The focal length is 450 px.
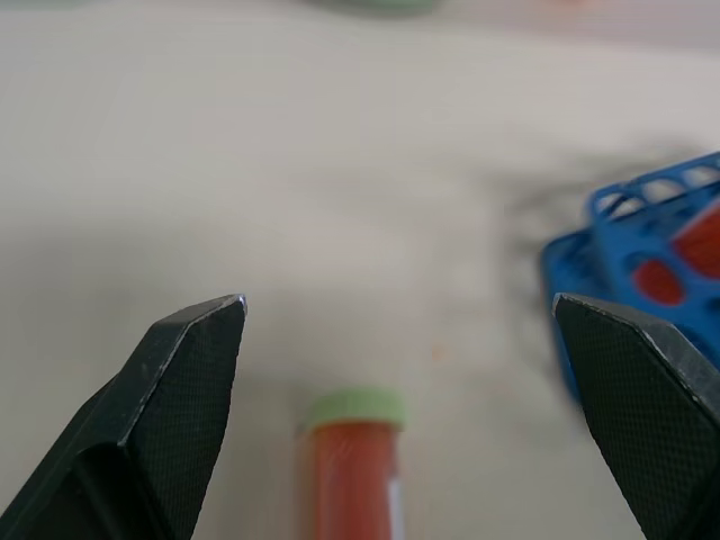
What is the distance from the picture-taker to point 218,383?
0.274 feet

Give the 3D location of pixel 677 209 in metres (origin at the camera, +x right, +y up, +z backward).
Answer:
(0.155, 0.030, -0.214)

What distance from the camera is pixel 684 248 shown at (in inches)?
7.66

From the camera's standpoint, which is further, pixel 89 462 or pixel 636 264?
pixel 636 264

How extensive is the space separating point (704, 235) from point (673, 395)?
0.16 metres

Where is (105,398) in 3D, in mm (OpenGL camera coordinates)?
(-35, -18, -61)

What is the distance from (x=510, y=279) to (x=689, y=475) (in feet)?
0.55

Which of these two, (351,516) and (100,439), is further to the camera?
(351,516)

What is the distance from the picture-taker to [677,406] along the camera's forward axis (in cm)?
6.2

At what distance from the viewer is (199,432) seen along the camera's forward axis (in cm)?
7.4

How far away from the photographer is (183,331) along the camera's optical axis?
2.84 inches

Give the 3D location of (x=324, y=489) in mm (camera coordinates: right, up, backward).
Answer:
(-11, -67, -135)

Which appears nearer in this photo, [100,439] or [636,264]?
[100,439]

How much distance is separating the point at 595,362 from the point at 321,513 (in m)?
0.09

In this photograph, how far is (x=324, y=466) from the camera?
0.14 metres

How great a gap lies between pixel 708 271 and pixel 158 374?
0.22m

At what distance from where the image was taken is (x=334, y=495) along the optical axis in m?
0.13

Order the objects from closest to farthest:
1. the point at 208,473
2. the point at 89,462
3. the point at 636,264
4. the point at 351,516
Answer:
the point at 89,462, the point at 208,473, the point at 351,516, the point at 636,264

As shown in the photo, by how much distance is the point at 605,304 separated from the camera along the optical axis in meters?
0.09

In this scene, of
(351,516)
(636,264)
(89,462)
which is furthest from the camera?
(636,264)

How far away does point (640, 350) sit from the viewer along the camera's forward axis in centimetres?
7.0
